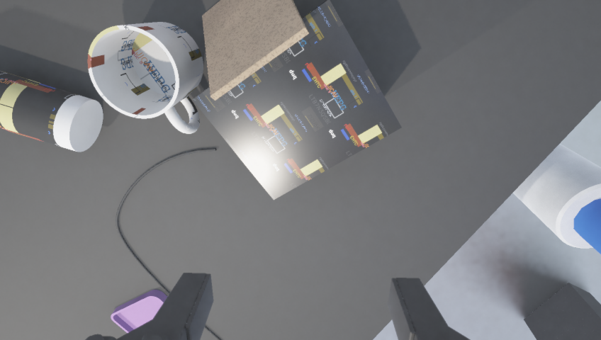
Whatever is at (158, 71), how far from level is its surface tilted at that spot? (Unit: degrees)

0

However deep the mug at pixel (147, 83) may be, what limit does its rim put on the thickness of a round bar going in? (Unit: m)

0.070

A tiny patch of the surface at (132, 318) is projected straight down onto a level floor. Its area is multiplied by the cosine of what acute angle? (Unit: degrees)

0

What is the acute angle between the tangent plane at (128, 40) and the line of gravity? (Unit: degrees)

1

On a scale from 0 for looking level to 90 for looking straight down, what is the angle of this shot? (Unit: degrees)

63

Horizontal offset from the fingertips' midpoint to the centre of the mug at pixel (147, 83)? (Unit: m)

0.152

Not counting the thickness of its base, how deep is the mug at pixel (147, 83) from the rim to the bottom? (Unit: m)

0.065

